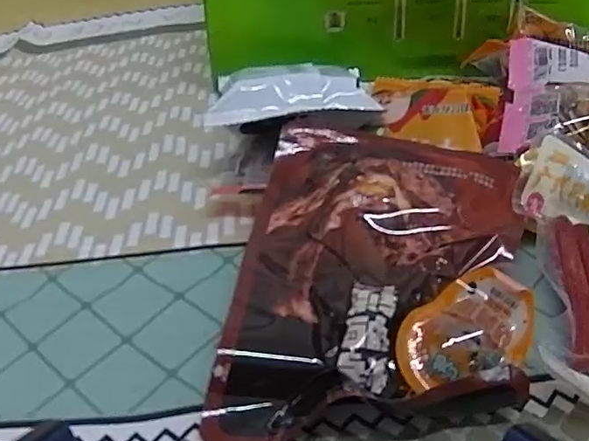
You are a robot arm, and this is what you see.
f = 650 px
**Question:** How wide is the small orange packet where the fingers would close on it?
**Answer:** 1.7 in

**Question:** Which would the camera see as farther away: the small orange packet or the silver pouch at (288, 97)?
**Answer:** The silver pouch

